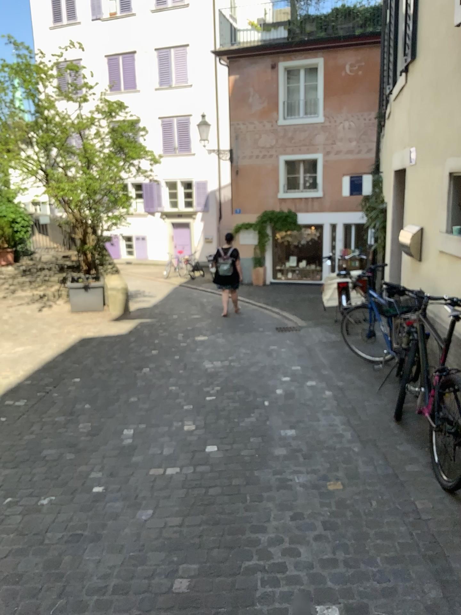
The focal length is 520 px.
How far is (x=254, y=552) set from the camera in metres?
2.47

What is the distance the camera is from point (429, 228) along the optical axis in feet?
15.2

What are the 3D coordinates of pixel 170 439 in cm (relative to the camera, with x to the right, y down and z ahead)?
(-46, 100, 388)

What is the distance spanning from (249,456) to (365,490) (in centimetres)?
84

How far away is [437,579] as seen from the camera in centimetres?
225

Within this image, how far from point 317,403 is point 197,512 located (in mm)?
1902

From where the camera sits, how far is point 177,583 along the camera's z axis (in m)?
2.29

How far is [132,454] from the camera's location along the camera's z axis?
12.0ft

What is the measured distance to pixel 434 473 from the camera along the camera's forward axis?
3160mm

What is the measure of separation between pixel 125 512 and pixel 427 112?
407 cm

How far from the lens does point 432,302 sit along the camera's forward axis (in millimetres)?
4457

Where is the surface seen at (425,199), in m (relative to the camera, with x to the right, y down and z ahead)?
(1.79, -0.98, 4.78)

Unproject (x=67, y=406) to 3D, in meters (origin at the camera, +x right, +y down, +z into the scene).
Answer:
(-1.51, 0.92, 4.75)

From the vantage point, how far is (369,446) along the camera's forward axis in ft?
11.8

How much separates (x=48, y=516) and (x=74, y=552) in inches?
16.9

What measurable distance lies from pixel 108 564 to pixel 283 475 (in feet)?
3.95

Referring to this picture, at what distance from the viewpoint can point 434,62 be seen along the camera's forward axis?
14.4 feet
